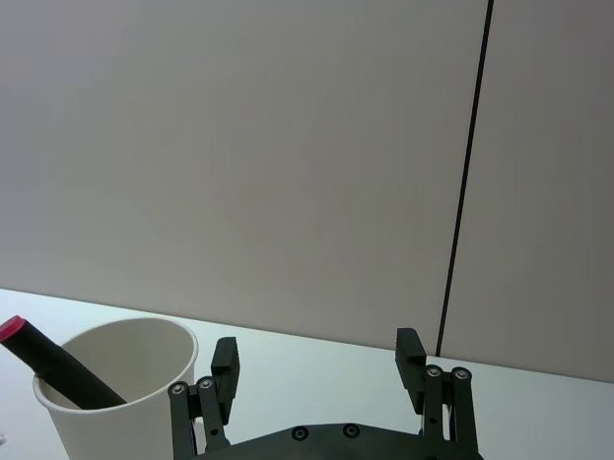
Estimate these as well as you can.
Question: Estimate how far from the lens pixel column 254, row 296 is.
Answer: About 17.6 in from the camera.

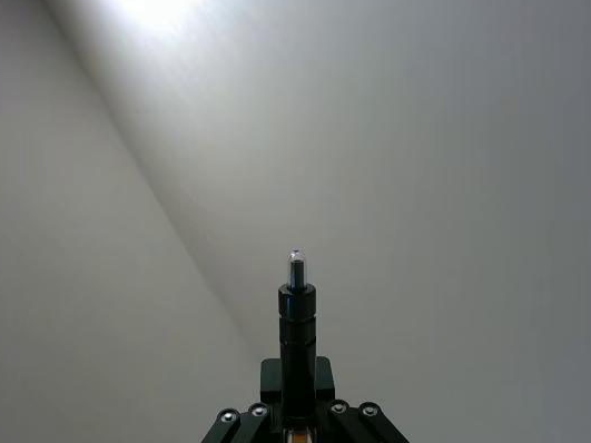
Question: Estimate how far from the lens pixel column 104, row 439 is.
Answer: About 24.6 in from the camera.

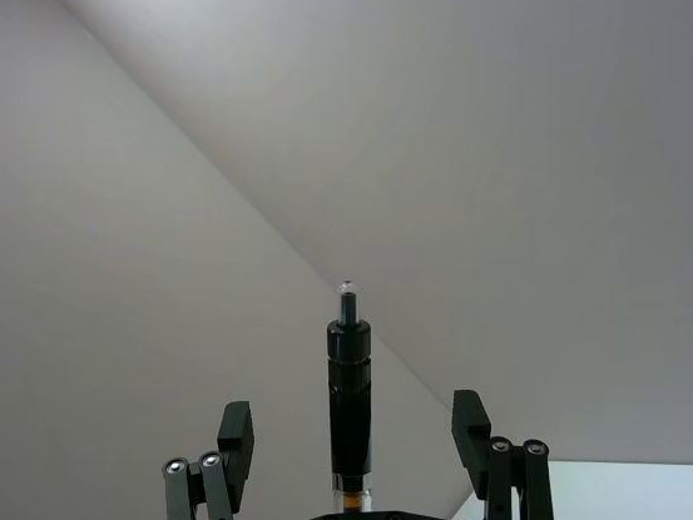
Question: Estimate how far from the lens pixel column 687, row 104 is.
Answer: About 12.3 in from the camera.

